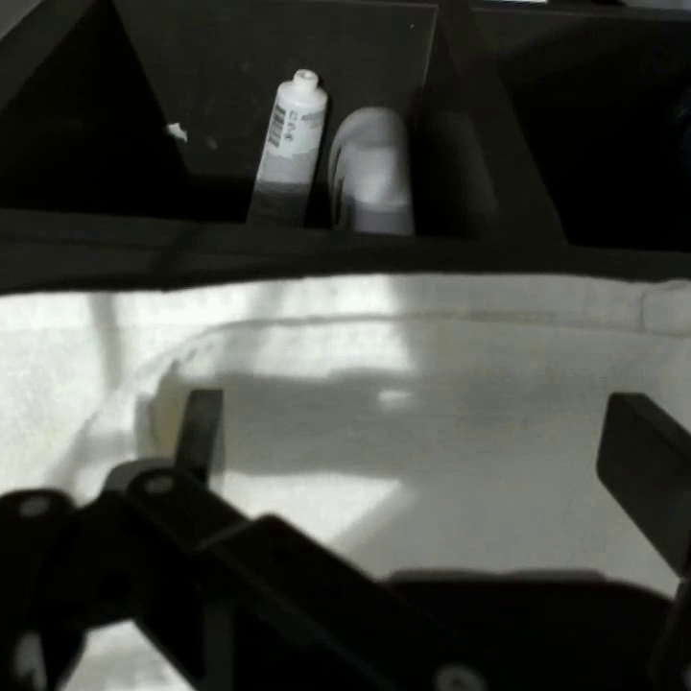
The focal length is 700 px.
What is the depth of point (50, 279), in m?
0.20
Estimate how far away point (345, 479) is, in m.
0.18
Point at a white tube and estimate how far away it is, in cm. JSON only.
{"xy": [298, 111], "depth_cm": 41.4}
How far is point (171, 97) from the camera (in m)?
0.44
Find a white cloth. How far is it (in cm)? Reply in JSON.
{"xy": [418, 385], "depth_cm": 16.9}
